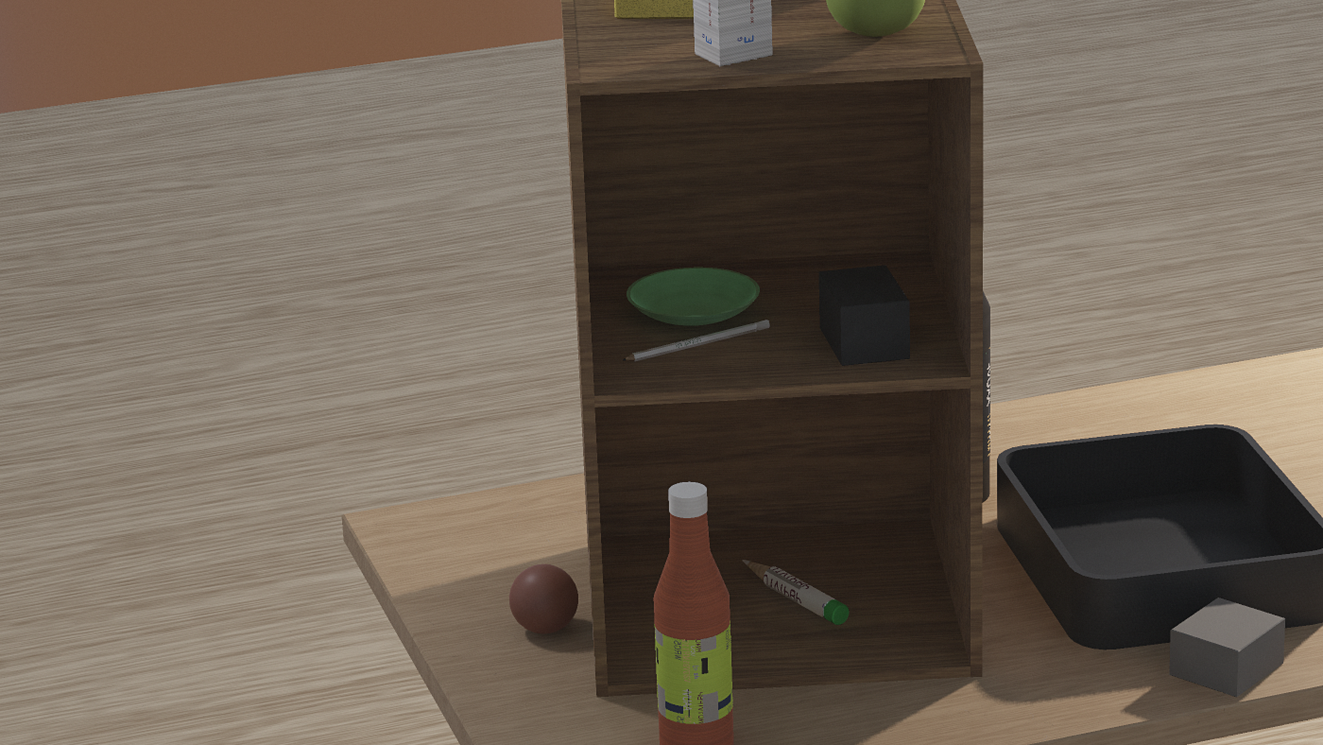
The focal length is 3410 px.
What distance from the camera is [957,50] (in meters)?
2.668

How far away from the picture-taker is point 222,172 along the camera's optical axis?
6753mm

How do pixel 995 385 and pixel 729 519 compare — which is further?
pixel 995 385

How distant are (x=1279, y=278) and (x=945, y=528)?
10.466 ft

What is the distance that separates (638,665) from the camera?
286.5 centimetres

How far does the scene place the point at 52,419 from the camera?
565.7 centimetres

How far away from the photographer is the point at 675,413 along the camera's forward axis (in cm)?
304.9

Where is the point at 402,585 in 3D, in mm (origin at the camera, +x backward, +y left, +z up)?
(-3039, 231, -190)

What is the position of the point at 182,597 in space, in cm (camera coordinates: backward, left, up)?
(-503.6, 70.8, -33.2)

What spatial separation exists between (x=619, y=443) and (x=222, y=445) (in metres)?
2.566

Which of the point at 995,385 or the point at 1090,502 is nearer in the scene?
the point at 1090,502

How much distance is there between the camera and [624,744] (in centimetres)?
276.1

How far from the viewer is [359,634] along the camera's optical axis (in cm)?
490.4

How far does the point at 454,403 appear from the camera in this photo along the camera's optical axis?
565.9 centimetres

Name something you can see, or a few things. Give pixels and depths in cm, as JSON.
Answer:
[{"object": "pencil", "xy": [697, 340], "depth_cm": 281.4}, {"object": "marker", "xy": [800, 593], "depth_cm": 294.3}]

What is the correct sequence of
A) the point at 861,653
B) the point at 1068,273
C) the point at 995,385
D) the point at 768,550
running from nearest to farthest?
the point at 861,653, the point at 768,550, the point at 995,385, the point at 1068,273

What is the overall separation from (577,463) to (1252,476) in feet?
7.939

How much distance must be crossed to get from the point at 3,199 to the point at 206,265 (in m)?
0.592
